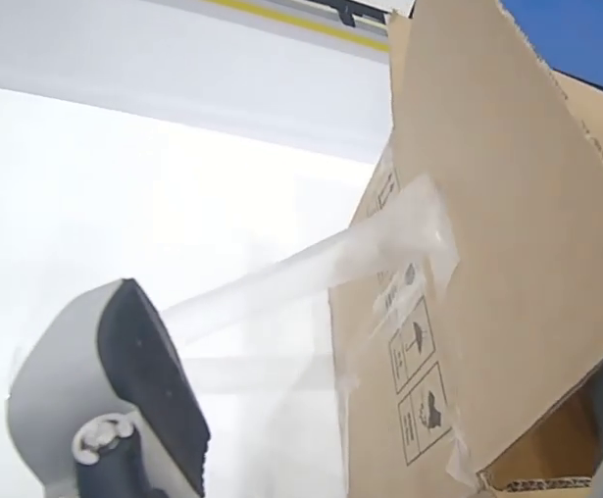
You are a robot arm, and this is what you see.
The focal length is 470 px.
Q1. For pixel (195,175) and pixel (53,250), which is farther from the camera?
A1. That would be pixel (195,175).

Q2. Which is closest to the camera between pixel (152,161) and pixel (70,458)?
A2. Looks like pixel (70,458).

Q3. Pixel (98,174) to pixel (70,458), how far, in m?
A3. About 0.400 m.

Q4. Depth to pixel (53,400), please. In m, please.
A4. Pixel (53,400) sits about 0.090 m away.

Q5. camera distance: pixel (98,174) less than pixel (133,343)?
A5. no

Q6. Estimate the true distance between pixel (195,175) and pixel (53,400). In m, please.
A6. Around 0.406 m, point to point.

